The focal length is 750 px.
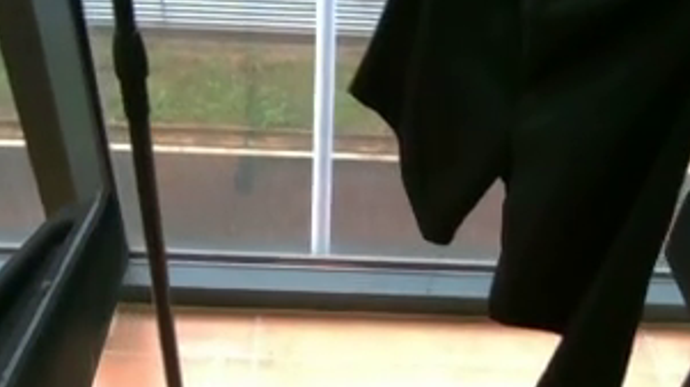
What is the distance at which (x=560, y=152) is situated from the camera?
699mm

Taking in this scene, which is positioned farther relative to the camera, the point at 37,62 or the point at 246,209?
the point at 246,209

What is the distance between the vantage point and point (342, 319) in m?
1.573

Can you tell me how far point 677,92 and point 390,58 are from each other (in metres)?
0.320

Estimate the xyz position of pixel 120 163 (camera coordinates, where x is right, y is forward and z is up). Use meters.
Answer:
(-0.438, 1.459, 0.057)

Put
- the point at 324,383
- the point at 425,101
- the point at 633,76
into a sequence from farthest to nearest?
the point at 324,383 → the point at 425,101 → the point at 633,76

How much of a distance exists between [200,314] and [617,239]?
105.1 cm

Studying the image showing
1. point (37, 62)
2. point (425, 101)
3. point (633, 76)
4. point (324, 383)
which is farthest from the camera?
point (324, 383)

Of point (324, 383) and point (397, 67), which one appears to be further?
point (324, 383)

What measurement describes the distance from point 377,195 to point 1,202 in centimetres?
75.6

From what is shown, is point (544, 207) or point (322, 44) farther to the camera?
point (322, 44)

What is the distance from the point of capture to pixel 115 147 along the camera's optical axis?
1.439m

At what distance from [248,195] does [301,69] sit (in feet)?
0.970

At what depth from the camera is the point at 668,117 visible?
0.634m

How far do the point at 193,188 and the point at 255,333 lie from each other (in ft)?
1.046

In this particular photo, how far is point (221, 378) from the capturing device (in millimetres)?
1409

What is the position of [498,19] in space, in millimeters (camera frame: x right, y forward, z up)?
(149, 742, 169)

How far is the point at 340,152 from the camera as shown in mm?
1463

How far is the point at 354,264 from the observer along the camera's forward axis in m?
1.628

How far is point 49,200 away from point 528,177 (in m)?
0.876

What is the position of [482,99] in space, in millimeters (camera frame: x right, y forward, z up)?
(141, 782, 97)

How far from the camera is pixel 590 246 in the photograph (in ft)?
2.381

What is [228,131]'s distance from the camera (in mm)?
1403
